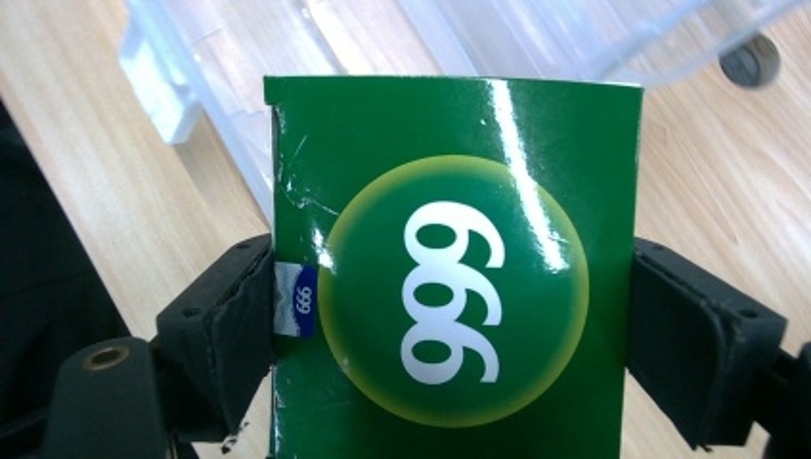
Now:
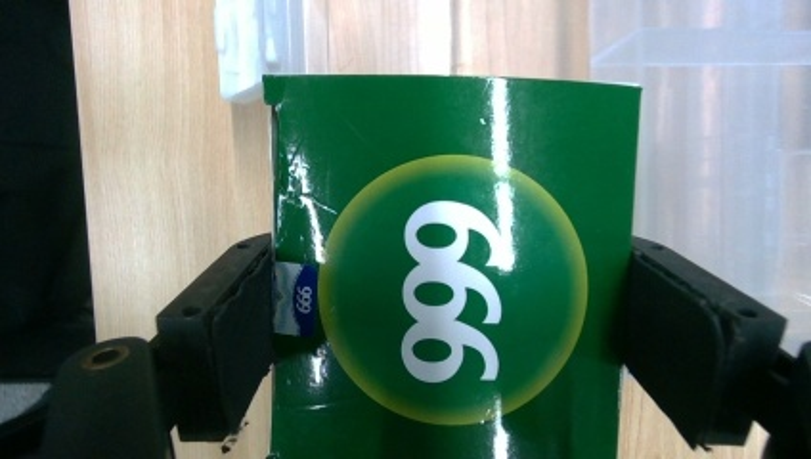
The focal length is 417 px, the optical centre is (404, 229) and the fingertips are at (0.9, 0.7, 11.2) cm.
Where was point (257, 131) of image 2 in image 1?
[212, 165]
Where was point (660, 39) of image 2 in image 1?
out of view
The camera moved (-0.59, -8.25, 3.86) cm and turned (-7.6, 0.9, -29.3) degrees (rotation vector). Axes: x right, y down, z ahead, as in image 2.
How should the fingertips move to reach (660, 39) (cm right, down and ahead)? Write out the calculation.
Same point in image 1: out of view, so can't triangulate
Depth ≈ 26.6 cm
Right of the camera ≈ 16.5 cm
Down from the camera ≈ -12.3 cm
From the fingertips = (right, down, depth) − fingertips = (16.5, -12.3, 26.6) − (0.9, 0.7, 11.2) = (15.6, -13.0, 15.4) cm
Would closing now pinch that exact spot? no
